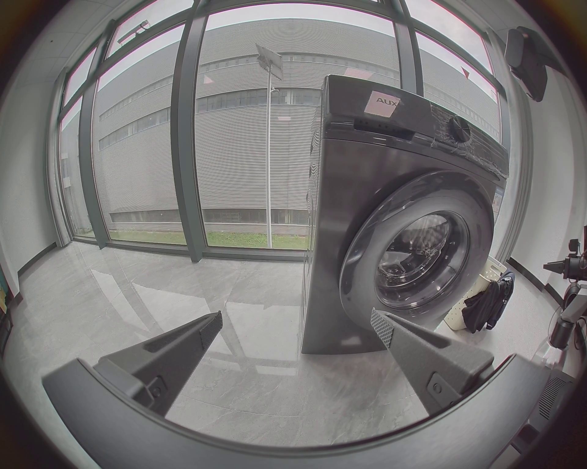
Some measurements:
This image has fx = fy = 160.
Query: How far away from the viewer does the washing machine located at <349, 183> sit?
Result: 271 mm
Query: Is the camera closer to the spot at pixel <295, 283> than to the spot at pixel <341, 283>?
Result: no
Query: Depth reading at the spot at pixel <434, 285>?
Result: 371 mm
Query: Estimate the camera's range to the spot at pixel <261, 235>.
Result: 1152 mm
